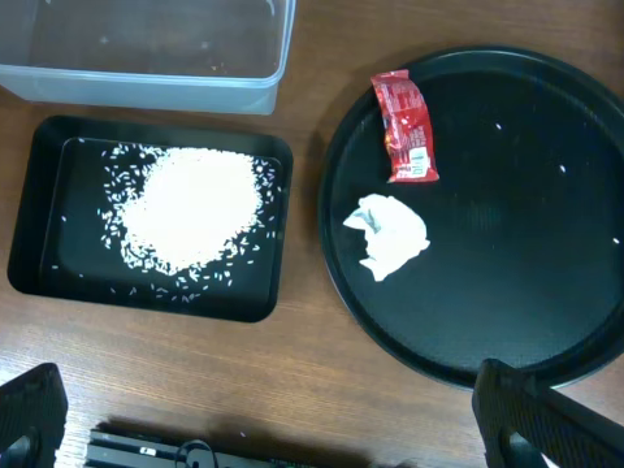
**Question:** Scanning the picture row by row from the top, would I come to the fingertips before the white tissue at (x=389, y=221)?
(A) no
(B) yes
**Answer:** (A)

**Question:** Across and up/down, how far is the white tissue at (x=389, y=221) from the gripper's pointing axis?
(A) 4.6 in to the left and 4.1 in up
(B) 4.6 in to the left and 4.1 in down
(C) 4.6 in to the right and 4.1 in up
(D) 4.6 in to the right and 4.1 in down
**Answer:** (D)

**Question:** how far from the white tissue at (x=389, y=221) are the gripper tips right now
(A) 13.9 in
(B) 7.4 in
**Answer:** (A)

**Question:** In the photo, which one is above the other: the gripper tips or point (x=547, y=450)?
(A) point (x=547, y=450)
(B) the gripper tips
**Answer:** (B)

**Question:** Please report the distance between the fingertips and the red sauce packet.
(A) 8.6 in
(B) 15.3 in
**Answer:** (B)

